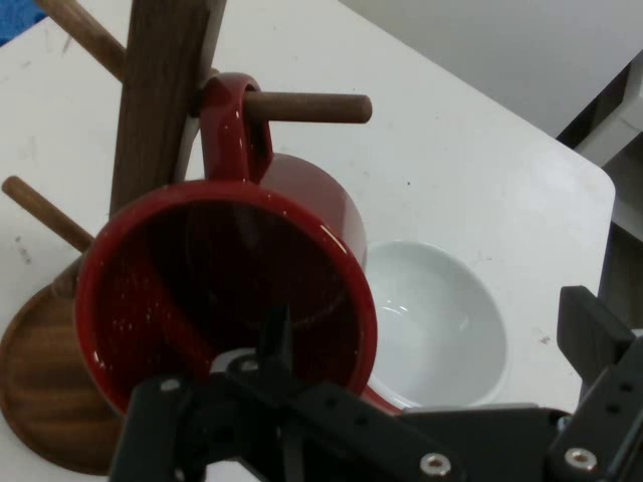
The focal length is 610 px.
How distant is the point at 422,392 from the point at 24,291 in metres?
0.301

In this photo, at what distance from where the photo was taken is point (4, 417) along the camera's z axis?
1.206 ft

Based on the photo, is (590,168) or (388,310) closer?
(388,310)

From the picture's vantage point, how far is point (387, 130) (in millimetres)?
679

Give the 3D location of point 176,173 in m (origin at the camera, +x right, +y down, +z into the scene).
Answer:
(-0.059, -0.027, 0.246)

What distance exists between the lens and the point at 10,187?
289mm

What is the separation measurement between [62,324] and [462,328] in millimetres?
305

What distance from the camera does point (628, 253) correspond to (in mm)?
1825

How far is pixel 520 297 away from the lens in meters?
0.611

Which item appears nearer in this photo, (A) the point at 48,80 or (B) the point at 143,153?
(B) the point at 143,153

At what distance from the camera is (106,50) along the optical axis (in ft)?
0.713

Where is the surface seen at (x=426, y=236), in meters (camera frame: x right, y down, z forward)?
(0.105, -0.004, 0.609)

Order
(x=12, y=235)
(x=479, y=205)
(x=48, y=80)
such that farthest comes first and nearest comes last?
1. (x=479, y=205)
2. (x=48, y=80)
3. (x=12, y=235)

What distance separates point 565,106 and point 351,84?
0.695 m

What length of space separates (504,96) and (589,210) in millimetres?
563

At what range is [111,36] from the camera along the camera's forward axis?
0.218 metres

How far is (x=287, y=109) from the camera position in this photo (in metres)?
0.206

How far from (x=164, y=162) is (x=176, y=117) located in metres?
0.023

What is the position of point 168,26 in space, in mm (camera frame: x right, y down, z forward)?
(-49, -68, 194)

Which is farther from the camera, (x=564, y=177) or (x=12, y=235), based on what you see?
(x=564, y=177)

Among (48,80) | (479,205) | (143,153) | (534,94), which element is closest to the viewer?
(143,153)

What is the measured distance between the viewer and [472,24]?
1.128 metres

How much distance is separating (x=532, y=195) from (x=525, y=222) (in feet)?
0.160
